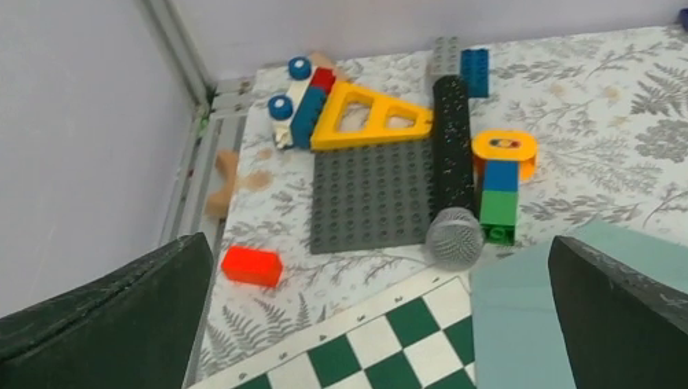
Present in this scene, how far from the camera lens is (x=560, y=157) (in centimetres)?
58.9

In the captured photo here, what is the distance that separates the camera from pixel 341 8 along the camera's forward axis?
2.287 ft

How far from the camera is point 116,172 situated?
59.7 cm

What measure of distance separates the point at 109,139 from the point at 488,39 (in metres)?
0.45

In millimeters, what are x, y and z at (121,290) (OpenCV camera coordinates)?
(-39, 17, 106)

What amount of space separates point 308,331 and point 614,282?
437 millimetres

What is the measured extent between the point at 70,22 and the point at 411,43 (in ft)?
1.26

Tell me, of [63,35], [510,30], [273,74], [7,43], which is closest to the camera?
[7,43]

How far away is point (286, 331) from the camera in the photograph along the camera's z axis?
0.53 m

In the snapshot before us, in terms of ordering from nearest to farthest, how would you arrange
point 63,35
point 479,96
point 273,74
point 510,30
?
point 63,35, point 479,96, point 510,30, point 273,74

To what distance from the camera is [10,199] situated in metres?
0.46

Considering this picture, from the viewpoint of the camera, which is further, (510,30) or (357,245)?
(510,30)

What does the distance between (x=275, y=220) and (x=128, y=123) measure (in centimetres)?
18.4

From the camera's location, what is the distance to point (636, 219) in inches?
20.83

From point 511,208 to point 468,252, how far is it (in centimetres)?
6.0

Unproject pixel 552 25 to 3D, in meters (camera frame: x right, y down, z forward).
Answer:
(0.256, -0.207, 0.700)

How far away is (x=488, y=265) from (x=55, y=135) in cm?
39.0

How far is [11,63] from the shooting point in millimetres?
465

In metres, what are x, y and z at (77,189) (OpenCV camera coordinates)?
(-0.234, -0.005, 0.537)

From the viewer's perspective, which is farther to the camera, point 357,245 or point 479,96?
point 479,96

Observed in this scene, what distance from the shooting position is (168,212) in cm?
68.9

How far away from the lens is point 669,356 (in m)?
0.09

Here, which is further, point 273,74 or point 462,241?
point 273,74
